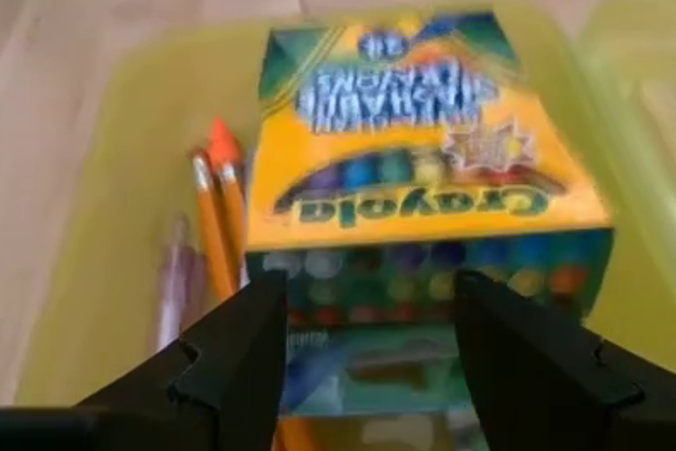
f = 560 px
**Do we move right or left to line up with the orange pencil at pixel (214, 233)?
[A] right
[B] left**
[B] left

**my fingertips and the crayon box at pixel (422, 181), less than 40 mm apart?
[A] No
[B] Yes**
[B] Yes

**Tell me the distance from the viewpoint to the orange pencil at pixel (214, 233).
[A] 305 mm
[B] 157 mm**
[B] 157 mm

